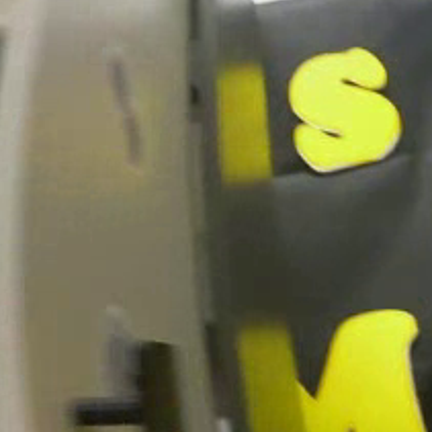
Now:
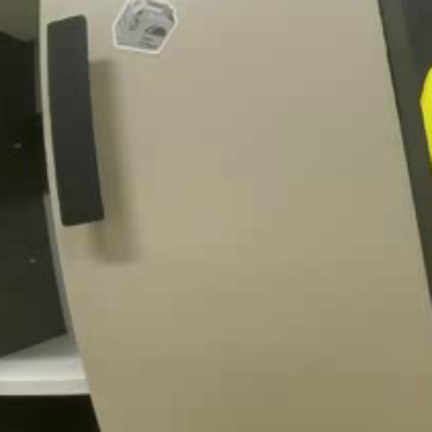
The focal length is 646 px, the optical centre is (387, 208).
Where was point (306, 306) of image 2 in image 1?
out of view
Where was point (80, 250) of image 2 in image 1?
out of view
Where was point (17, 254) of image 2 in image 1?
out of view
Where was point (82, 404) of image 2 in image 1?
out of view
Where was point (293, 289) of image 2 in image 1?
out of view
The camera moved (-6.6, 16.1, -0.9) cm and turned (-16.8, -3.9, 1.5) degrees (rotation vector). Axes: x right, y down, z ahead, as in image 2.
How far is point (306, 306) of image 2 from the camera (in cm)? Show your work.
Same point in image 1: out of view, so can't triangulate
Estimated depth ≈ 40.1 cm
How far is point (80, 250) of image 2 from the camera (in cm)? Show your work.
Same point in image 1: out of view, so can't triangulate
Estimated depth ≈ 39.2 cm
